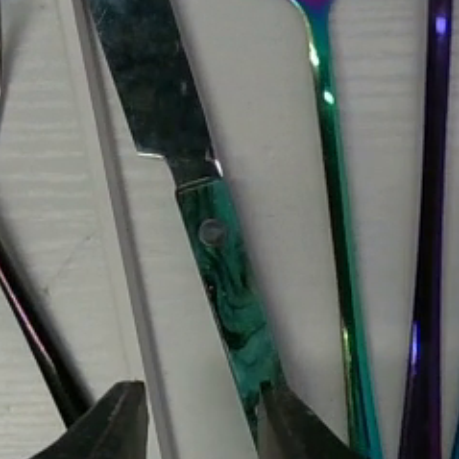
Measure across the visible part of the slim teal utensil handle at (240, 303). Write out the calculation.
True size: about 1.1 cm
Endpoints: (213, 312), (259, 298)
Size in the image = sqrt((259 - 213)^2 + (312 - 298)^2) = 48 px
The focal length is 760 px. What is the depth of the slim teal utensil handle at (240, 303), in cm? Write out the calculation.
Distance = focal length * true size / size in the image = 760 * 1.1 / 48 = 17.4 cm
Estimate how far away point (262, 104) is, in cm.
17.0
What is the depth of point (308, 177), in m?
0.174
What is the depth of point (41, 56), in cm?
17.1
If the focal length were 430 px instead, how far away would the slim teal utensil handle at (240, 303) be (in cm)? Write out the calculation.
Distance = focal length * true size / size in the image = 430 * 1.1 / 48 = 9.9 cm
